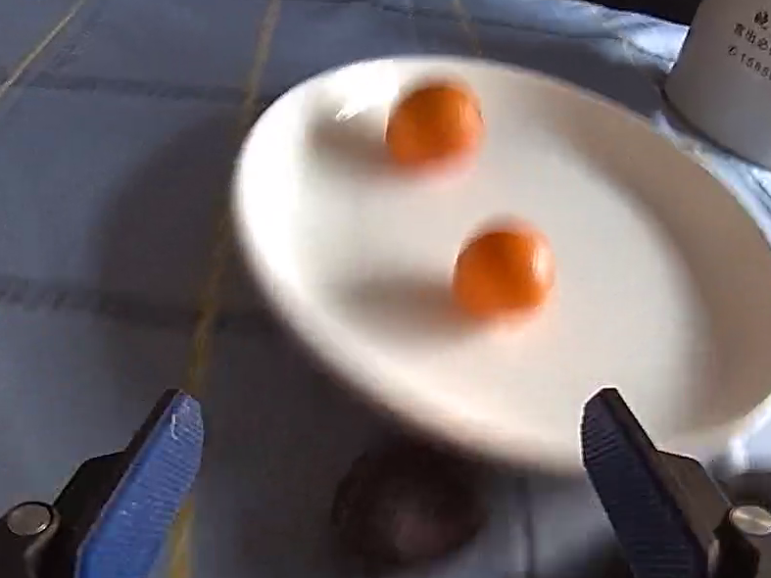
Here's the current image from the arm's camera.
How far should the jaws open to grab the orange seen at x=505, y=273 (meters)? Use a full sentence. The orange seen at x=505, y=273 measures 0.037 meters across.
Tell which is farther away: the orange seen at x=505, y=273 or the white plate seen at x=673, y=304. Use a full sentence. Between the white plate seen at x=673, y=304 and the orange seen at x=505, y=273, the one that lies farther from the camera is the white plate.
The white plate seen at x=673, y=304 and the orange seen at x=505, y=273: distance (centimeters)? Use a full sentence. The estimated distance from the orange seen at x=505, y=273 to the white plate seen at x=673, y=304 is 10.8 centimeters.
